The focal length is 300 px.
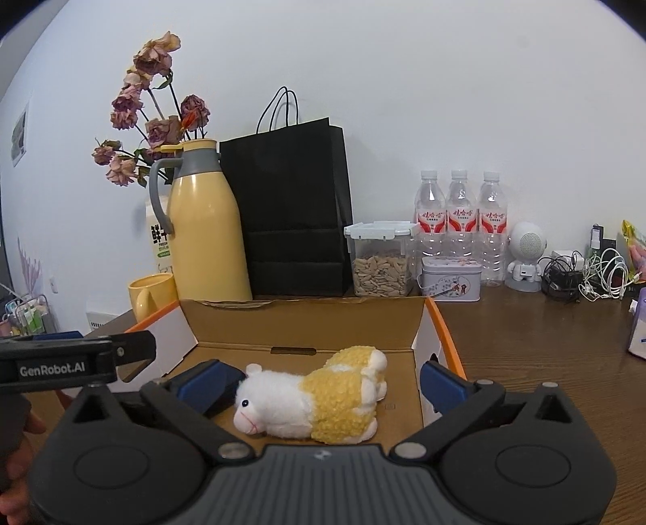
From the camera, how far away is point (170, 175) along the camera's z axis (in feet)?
1.881

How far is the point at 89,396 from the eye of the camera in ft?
0.211

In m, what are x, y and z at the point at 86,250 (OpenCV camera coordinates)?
(-0.980, -0.172, 0.942)

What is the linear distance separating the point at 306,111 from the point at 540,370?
0.634 meters

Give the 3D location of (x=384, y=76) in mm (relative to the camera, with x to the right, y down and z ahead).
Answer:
(126, -447, 496)

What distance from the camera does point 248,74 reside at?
1.845ft

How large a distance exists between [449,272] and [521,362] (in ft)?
0.714

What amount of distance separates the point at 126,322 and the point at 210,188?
1.041 feet

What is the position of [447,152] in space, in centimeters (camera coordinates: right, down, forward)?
(24.6, -27.9, 51.9)

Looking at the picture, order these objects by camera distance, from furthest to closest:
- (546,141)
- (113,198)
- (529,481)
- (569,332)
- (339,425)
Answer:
1. (113,198)
2. (546,141)
3. (569,332)
4. (339,425)
5. (529,481)

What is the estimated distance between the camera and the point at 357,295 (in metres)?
0.545

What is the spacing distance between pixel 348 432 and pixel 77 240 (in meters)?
1.342

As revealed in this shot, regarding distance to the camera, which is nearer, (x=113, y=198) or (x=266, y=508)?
(x=266, y=508)

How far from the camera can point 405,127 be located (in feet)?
1.728

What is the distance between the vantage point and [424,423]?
0.227 m

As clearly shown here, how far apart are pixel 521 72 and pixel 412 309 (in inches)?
22.94

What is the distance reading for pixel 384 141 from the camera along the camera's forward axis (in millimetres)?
549

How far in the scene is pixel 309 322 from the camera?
0.356 metres

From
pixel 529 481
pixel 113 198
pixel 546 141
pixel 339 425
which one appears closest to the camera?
pixel 529 481

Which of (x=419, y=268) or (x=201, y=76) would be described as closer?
(x=419, y=268)

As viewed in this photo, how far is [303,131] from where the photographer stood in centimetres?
48.3

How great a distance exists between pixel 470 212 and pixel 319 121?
12.70 inches

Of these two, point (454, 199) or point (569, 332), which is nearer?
point (569, 332)
